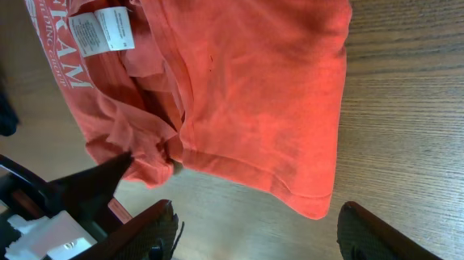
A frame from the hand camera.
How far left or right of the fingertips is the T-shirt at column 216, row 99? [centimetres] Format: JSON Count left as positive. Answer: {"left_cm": 3.3}
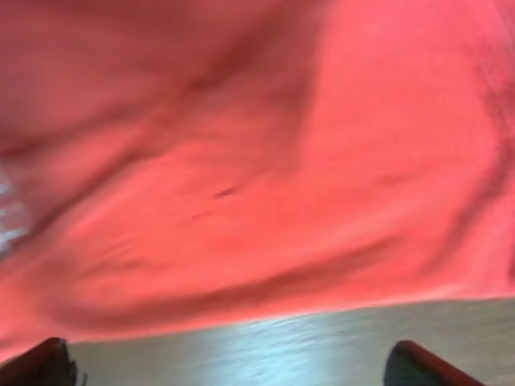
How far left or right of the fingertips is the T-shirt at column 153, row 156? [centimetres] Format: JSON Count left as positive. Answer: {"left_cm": 4.4}
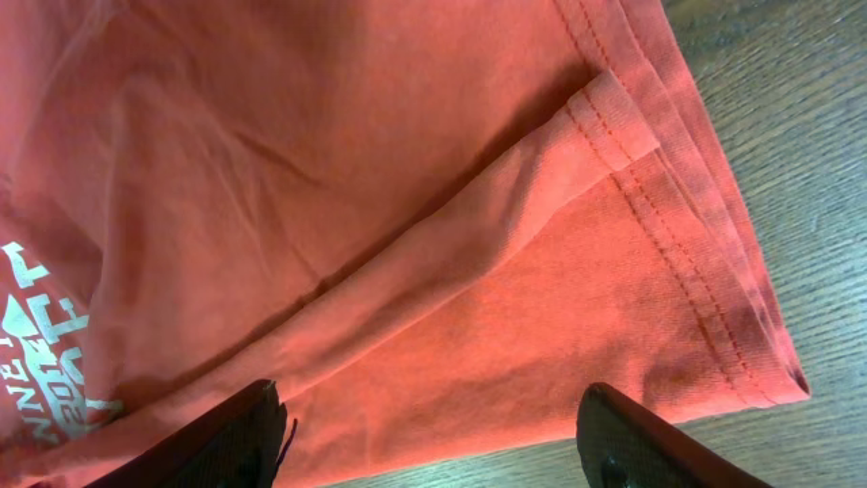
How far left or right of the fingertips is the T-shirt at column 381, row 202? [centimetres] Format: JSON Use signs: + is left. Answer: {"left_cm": 2.0}
